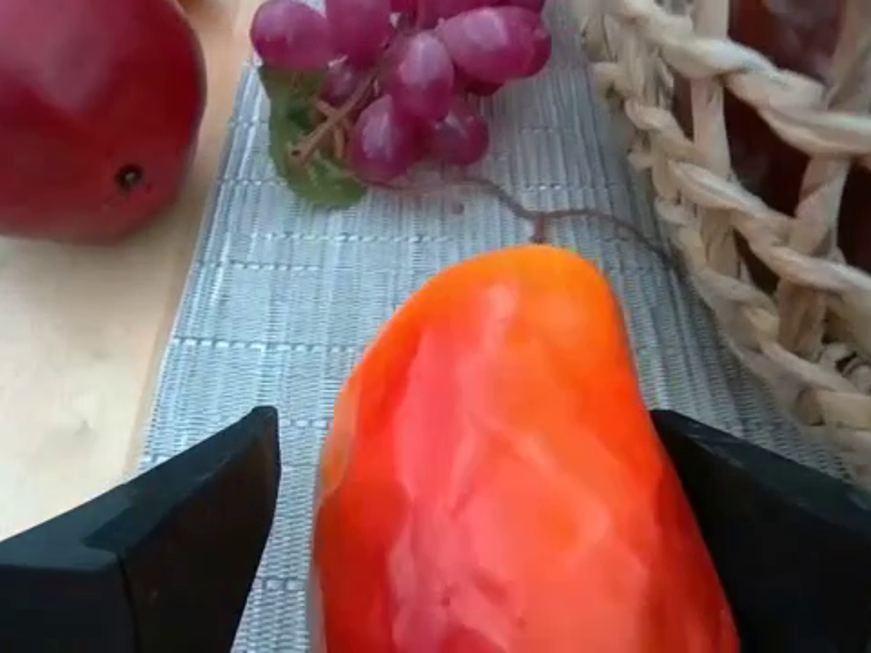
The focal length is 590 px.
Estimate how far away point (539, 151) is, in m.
0.179
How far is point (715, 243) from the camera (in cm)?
11.6
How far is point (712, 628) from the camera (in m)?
0.077
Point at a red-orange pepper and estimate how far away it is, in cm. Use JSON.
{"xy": [507, 543], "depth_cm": 7.5}
